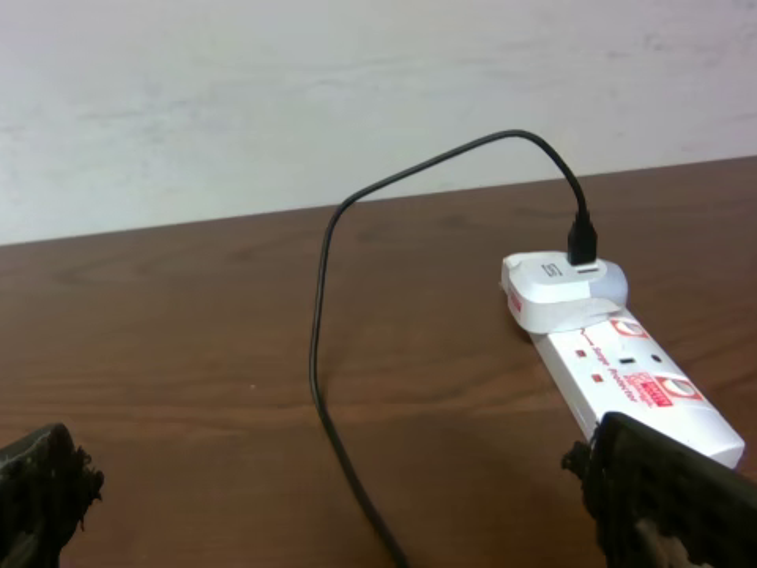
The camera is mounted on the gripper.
Query: If I crop the image to keep only what lies right of the gripper, will the white adapter block @ x=614, y=371 still be in the crop?
Result: Yes
Query: Would lifting the black plug @ x=582, y=242 straight up in the picture leave it on the right side of the image?
Result: Yes
